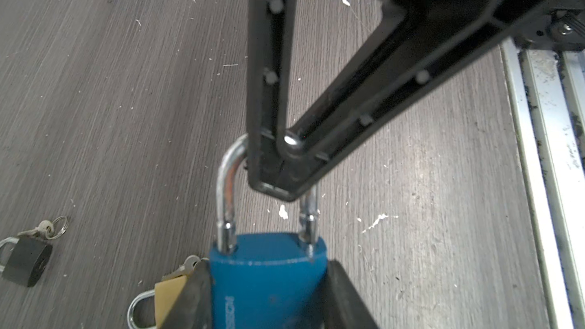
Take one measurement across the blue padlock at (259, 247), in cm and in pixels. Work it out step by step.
Real size ≈ 3.6 cm
Endpoints: (214, 244), (326, 252)
Size in pixels = sqrt((326 - 214)^2 + (252 - 244)^2) = 112 px
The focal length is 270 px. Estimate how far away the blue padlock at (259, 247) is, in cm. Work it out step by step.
Distance from the camera = focal length * real size / size in pixels = 270 * 3.6 / 112 = 8.7 cm
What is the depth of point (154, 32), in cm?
32.8
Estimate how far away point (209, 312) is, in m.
0.086
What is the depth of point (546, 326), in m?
0.189
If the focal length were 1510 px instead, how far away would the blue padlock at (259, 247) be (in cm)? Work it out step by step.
Distance from the camera = focal length * real size / size in pixels = 1510 * 3.6 / 112 = 48.5 cm
